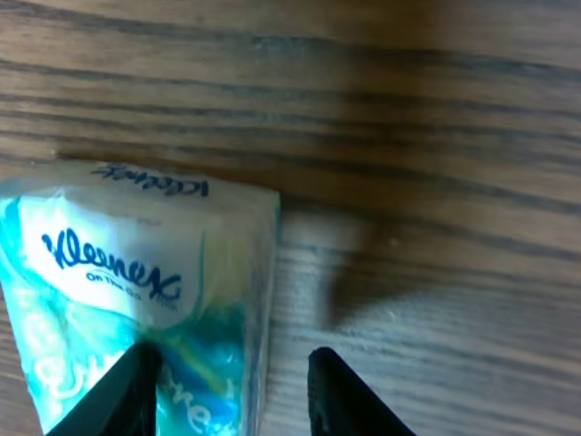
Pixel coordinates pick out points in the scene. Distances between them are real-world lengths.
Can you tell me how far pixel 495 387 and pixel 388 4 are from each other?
0.284ft

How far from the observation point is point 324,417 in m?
0.081

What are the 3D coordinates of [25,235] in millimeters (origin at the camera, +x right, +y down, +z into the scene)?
(-52, 4, 83)

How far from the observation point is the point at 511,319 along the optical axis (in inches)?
3.88

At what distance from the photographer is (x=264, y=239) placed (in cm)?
8.9

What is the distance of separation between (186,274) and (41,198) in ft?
0.105

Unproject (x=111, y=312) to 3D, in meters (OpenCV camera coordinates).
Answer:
(-0.035, 0.019, 0.084)

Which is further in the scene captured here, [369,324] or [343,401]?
[369,324]

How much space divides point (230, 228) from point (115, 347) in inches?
1.41

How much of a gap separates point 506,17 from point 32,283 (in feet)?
0.329

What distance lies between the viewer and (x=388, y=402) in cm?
11.4

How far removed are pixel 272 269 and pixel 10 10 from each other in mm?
76

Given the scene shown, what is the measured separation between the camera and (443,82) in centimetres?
7.9

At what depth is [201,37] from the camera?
8.0 cm

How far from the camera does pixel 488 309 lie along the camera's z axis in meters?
0.098

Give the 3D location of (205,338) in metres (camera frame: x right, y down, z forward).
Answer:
(-0.016, 0.023, 0.083)

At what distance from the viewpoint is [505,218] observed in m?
0.088

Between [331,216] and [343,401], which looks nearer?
[343,401]

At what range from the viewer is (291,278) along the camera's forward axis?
0.101m

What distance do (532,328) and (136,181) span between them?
0.290ft

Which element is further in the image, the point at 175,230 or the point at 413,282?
the point at 413,282
